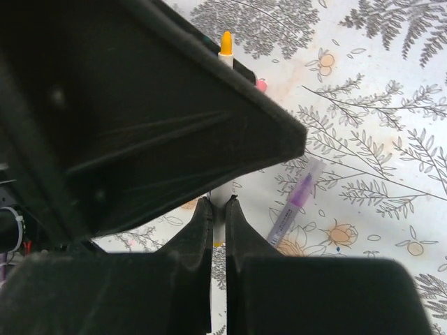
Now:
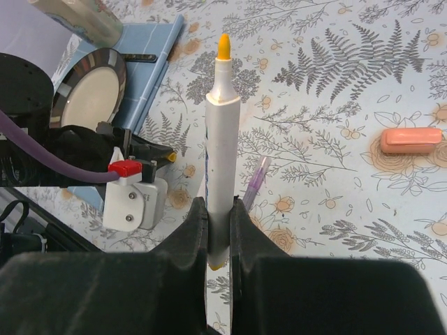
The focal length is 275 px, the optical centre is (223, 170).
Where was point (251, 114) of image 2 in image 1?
[298, 82]
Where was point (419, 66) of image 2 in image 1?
out of view
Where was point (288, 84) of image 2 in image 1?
[370, 33]
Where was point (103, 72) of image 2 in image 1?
out of view
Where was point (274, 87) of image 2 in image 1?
[342, 37]
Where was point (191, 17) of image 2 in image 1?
out of view
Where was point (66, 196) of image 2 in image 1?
hidden
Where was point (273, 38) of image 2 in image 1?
out of view
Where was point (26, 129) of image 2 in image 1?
out of view
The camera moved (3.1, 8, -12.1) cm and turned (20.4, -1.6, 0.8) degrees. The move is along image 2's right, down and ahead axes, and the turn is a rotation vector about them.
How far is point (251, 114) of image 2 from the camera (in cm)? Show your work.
Same point in image 1: (298, 82)
Lens distortion: small
Corrected for the turn = (298, 82) rotated by (-20.4, 1.6, -0.8) degrees = (302, 181)
Shift in y = 181 - 114 = 67 px
Pixels from centre = 181 - 170 = 11 px
Depth = (focal length * move down - pixels from centre * move ahead) / shift = (275 * 8 - 11 * (-12.1)) / 67 = (2200 - (-133.1)) / 67 = 2333.1 / 67 = 34.8 cm
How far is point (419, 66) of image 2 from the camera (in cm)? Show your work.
Same point in image 1: out of view, so can't triangulate
Depth by eye ≈ 27.0 cm
